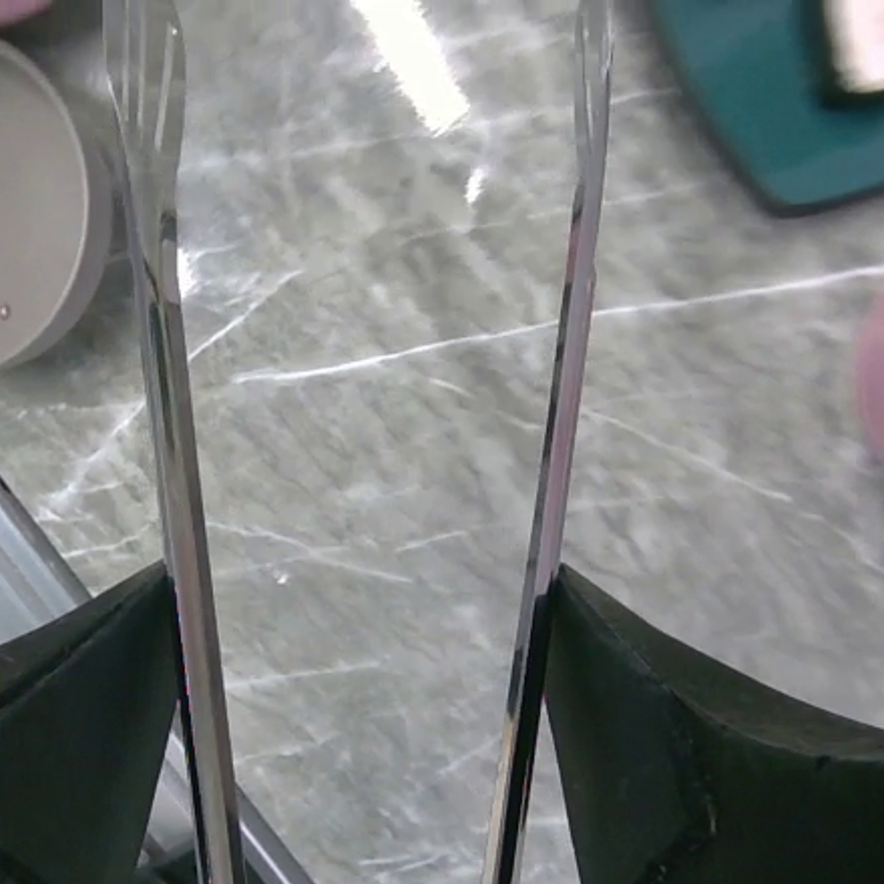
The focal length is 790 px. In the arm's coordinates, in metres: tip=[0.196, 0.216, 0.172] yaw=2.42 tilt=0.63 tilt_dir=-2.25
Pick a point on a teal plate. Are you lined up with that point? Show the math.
Teal plate: at (808, 155)
Spot straight below the gripper: (395, 422)
Error right in the image ≈ 0.141 m
Error up in the image ≈ 0.095 m
Image right, in the arm's axes = (cos(yaw), sin(yaw)) = (cos(2.42), sin(2.42)) = (-0.751, 0.661)
Image up, in the arm's axes = (-sin(yaw), cos(yaw)) = (-0.661, -0.751)
Move = error right · image right + error up · image up = 0.141 · (-0.751, 0.661) + 0.095 · (-0.661, -0.751) = (-0.169, 0.022) m
New position = tip + move = (0.196, 0.216) + (-0.169, 0.022) = (0.027, 0.238) m
Length of the move = √((-0.169)² + 0.022²) = 0.170 m
Lined up (within 0.02 m)? 0.170 ≥ 0.02, so no
